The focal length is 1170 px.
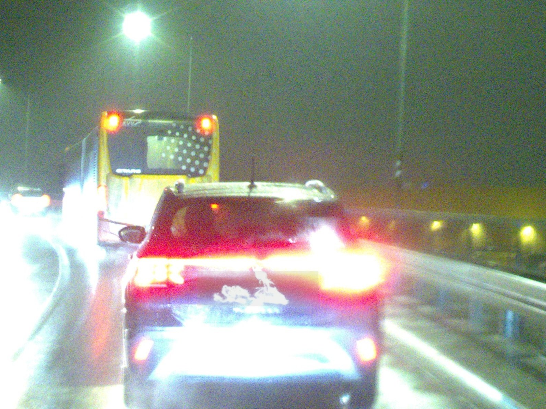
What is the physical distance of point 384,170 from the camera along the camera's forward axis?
6841mm

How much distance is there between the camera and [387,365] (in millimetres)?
6867

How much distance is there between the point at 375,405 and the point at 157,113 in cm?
1708

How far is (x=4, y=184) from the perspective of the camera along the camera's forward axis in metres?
32.7

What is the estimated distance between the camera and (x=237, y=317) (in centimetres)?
682

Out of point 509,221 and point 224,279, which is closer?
point 224,279

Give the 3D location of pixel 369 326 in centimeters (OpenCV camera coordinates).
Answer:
(57, 72, 690)

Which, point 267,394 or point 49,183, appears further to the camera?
point 49,183

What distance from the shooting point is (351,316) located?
22.6ft

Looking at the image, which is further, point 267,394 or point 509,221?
point 509,221

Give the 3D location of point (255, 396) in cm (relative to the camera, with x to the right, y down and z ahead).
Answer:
(-10, 111, 681)

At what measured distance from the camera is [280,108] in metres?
6.90

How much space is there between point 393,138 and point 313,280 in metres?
1.04

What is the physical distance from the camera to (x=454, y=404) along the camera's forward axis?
826 centimetres

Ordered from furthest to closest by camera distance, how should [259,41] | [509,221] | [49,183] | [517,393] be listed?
[49,183]
[509,221]
[517,393]
[259,41]

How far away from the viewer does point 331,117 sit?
6.84 meters

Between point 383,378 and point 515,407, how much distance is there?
1.56 m

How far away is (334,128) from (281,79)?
1.43ft

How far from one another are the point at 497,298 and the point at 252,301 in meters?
4.43

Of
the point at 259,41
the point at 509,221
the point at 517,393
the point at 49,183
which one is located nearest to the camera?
the point at 259,41

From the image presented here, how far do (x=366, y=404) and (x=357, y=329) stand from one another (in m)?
0.45

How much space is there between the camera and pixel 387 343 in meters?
6.91

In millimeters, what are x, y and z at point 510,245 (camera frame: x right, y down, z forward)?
(4129, 705, 20297)
